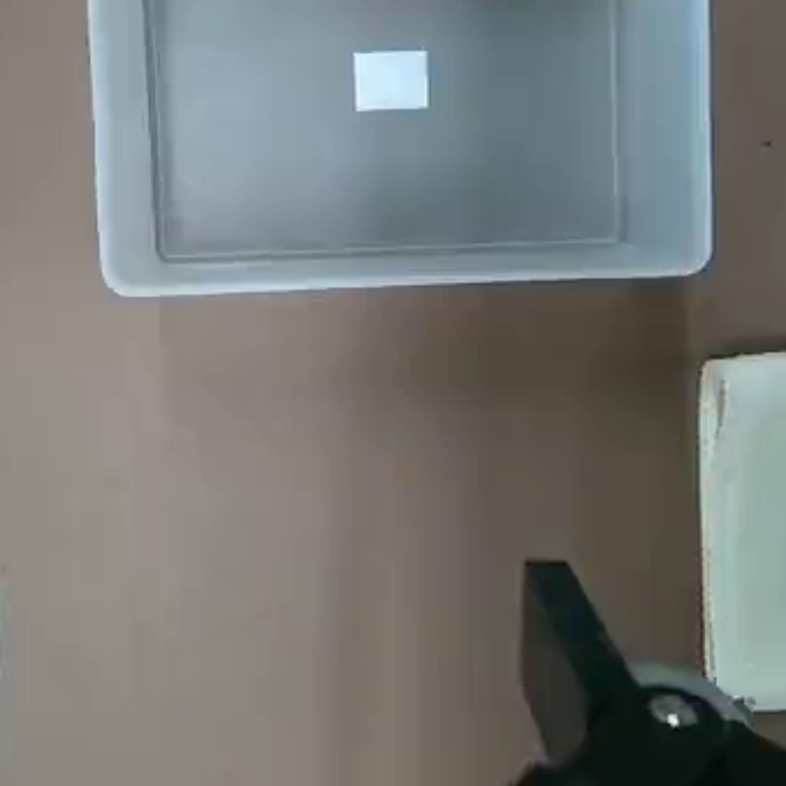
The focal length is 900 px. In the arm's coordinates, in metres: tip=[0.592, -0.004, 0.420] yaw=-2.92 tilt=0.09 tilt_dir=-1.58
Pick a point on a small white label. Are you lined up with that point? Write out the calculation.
Small white label: pixel (388, 77)
Spot straight below the gripper: (297, 333)
Offset right in the image ~ 0.058 m
Offset up in the image ~ 0.160 m
Image right, in the arm's axes = (cos(yaw), sin(yaw)) = (cos(-2.92), sin(-2.92)) = (-0.976, -0.220)
Image up, in the arm's axes = (-sin(yaw), cos(yaw)) = (0.220, -0.976)
Move = offset right * image right + offset up * image up = 0.058 * (-0.976, -0.220) + 0.160 * (0.220, -0.976) = (-0.021, -0.169) m
New position = tip + move = (0.592, -0.004) + (-0.021, -0.169) = (0.571, -0.173) m
Distance to move = sqrt((-0.021)**2 + (-0.169)**2) = 0.170 m
Lined up (within 0.02 m)? 0.170 >= 0.02, so no
